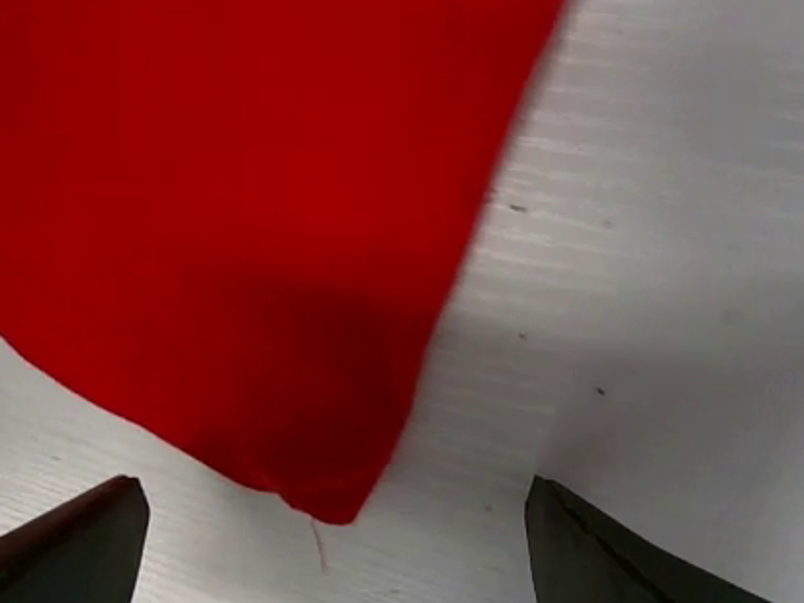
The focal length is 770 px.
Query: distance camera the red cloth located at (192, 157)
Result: About 13.5 centimeters.
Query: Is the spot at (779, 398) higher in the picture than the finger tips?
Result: Yes.
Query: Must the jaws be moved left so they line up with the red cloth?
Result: Yes.
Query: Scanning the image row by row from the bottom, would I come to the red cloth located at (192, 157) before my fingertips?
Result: No.
